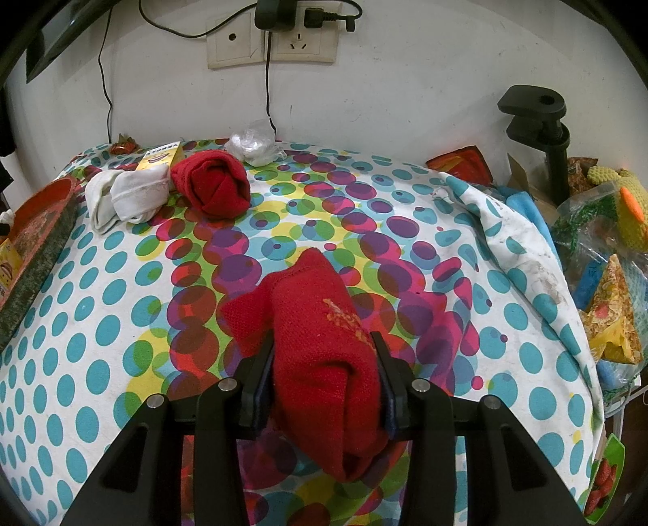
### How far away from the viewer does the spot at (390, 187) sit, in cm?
24.0 cm.

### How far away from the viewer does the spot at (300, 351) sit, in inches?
3.0 in.

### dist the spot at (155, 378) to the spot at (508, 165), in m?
0.425 m.

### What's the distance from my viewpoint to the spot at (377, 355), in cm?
9.0 cm.

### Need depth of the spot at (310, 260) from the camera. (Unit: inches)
5.5 in.

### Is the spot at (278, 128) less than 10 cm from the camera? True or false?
False.

